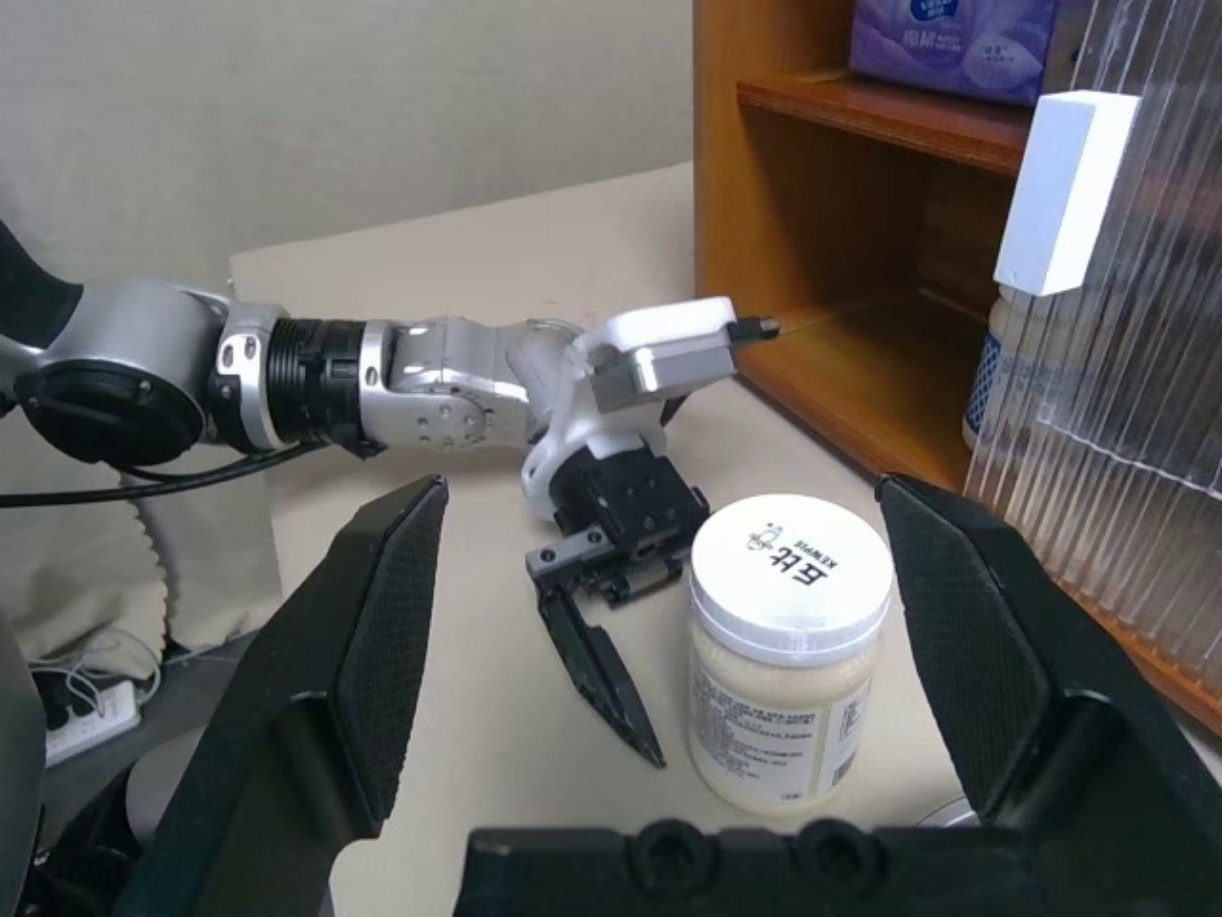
Input: Can I get the width of the white bottle at [791, 574], in centimeters? Answer in JSON.
Output: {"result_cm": 5.0}
Input: How long do you think the white bottle at [791, 574] is, in centimeters? Answer in JSON.
Output: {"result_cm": 10.2}
